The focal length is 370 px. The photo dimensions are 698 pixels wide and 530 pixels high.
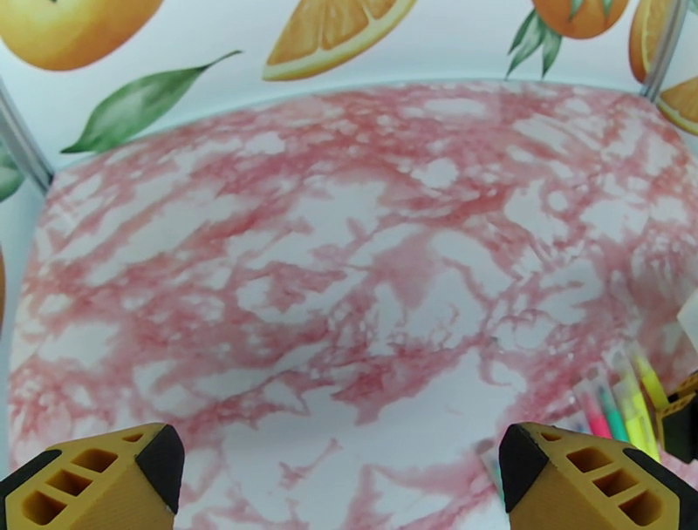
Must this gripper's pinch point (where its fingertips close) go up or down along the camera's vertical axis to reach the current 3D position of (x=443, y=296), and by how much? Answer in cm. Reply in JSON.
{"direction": "up", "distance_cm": 2.7}

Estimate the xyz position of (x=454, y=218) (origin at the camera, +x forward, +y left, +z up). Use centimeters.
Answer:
(32.4, -10.2, 4.7)

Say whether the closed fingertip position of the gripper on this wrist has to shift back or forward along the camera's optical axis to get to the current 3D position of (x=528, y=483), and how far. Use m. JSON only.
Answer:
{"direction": "back", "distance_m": 0.018}

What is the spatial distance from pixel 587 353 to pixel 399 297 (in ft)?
0.57

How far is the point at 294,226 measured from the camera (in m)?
0.33

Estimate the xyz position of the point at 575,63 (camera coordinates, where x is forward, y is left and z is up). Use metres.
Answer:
(0.460, -0.409, 0.361)

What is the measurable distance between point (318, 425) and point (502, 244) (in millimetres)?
217

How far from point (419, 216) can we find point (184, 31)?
13.69 inches

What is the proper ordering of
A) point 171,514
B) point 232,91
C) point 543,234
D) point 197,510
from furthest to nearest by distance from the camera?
point 232,91 → point 543,234 → point 197,510 → point 171,514

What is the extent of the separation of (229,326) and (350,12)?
381 millimetres

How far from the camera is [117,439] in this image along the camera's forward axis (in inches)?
2.92

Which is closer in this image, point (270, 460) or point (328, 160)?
point (270, 460)

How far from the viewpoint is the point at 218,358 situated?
0.873ft

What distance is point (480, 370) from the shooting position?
9.99 inches

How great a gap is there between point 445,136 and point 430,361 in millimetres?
253

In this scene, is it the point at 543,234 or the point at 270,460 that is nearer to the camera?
the point at 270,460

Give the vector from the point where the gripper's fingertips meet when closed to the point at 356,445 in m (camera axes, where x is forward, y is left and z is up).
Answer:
(0.141, -0.008, -0.071)

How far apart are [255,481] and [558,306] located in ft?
0.91

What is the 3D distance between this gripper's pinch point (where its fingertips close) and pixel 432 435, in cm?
16.8

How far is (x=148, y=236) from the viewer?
0.33 m

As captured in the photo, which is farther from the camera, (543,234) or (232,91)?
(232,91)

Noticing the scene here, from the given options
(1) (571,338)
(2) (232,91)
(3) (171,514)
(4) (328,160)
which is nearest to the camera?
(3) (171,514)

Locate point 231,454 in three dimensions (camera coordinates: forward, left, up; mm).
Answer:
(229, 78, -130)

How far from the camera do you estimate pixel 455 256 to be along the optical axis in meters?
0.30

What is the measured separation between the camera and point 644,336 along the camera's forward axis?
253 mm

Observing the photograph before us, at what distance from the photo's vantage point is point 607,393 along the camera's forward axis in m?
0.23

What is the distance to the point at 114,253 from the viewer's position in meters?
0.32
